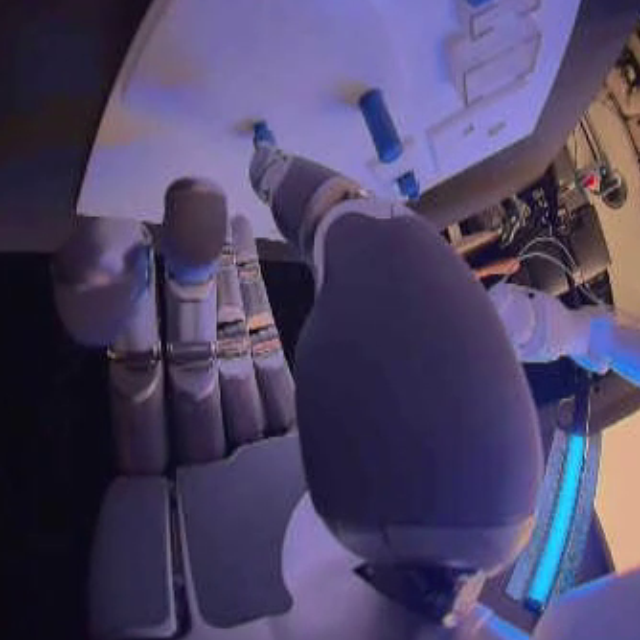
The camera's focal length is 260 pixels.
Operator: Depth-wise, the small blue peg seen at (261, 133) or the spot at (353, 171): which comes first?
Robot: small blue peg seen at (261, 133)
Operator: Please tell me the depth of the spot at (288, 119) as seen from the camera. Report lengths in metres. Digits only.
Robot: 0.152
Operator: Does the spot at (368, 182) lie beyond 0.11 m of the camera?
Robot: Yes
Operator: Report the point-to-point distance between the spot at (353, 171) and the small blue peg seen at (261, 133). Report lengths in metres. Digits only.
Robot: 0.130
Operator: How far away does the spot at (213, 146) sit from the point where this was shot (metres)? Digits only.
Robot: 0.149
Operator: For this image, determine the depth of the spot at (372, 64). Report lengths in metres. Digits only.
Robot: 0.126
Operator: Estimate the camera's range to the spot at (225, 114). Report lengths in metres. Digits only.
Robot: 0.128
